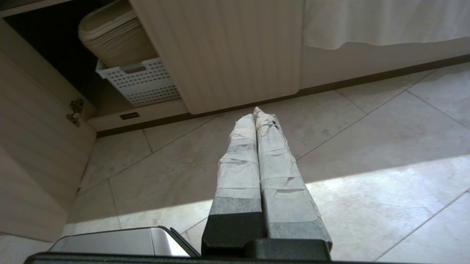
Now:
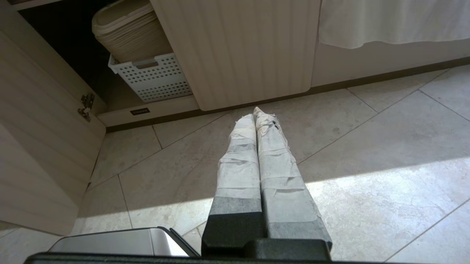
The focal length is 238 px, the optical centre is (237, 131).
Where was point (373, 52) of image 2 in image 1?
[360, 54]
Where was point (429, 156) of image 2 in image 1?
[416, 156]
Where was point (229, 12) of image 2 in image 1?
[212, 16]
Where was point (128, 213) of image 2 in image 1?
[118, 218]
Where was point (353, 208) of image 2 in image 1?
[341, 210]
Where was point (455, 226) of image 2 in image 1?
[441, 227]
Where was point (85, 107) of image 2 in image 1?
[74, 113]
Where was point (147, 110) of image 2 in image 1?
[137, 115]
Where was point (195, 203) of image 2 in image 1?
[184, 207]
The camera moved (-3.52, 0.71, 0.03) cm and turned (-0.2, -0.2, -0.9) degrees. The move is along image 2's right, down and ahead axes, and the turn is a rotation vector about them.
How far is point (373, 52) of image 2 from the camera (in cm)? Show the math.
In image 1: (360, 54)
Lens distortion: small
Without the rotation = (360, 54) rotated by (0.2, 0.2, 0.9) degrees = (362, 55)
Shift in x = 362 - 373 = -11 px
Pixels from centre = 362 - 237 = 125 px
Depth = (focal length · move right - pixels from centre · move ahead) / shift = (238 · (-3.52) - 125 · 0.03) / (-11) = (-837.76 - 3.75) / (-11) = -841.51 / (-11) = 76.5 cm
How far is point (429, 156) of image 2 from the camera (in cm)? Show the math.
In image 1: (416, 156)
Lens distortion: small
Without the rotation = (416, 156) rotated by (0.2, 0.2, 0.9) degrees = (417, 158)
Shift in x = 417 - 429 = -12 px
Pixels from centre = 417 - 237 = 180 px
Depth = (focal length · move right - pixels from centre · move ahead) / shift = (238 · (-3.52) - 180 · 0.03) / (-12) = (-837.76 - 5.4) / (-12) = -843.16 / (-12) = 70.3 cm
